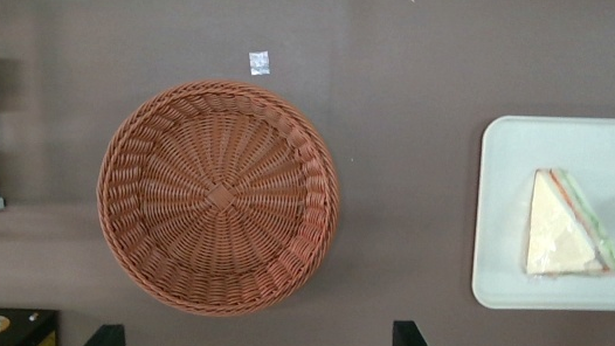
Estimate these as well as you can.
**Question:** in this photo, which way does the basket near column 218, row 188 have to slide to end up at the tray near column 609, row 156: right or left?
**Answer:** right

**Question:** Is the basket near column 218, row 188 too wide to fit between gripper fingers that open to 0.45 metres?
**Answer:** no

